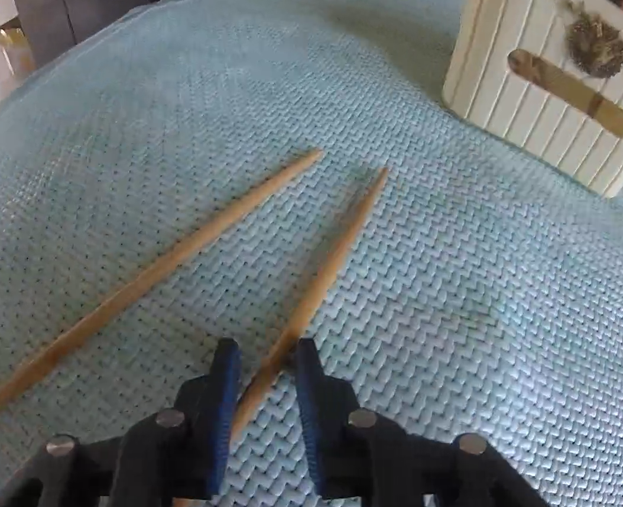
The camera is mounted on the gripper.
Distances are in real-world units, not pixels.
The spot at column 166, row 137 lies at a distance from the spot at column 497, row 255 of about 19.0 centimeters.
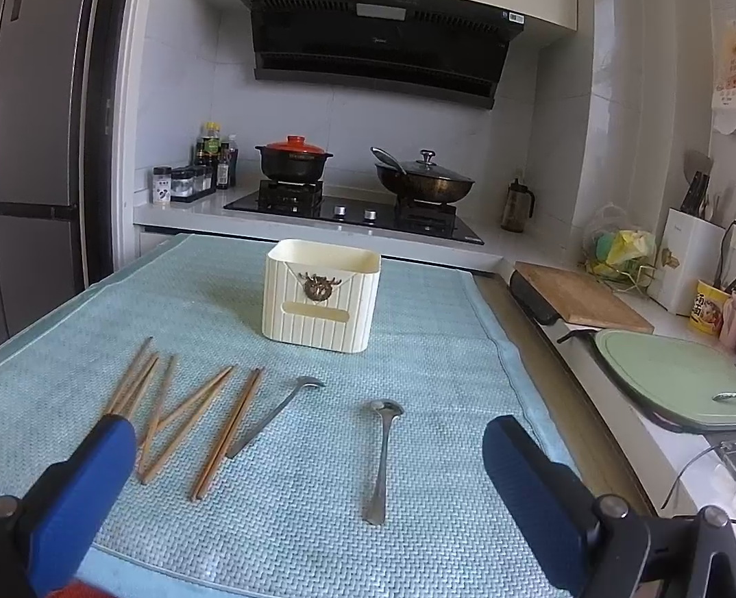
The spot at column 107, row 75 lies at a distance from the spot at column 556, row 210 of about 137.9 centimeters.
